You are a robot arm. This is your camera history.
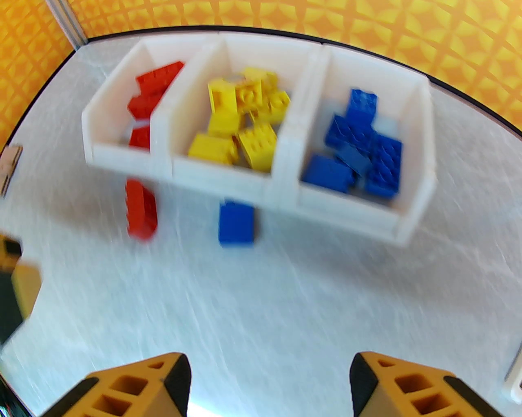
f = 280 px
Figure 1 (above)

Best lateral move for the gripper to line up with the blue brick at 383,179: right.
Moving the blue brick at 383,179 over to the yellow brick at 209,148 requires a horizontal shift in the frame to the left.
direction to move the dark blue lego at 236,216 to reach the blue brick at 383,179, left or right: right
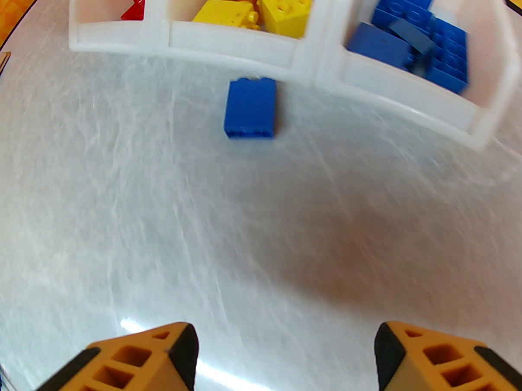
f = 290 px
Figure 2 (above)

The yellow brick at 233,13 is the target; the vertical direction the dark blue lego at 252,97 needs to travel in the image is up.
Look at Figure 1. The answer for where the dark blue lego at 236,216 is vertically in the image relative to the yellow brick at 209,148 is down.
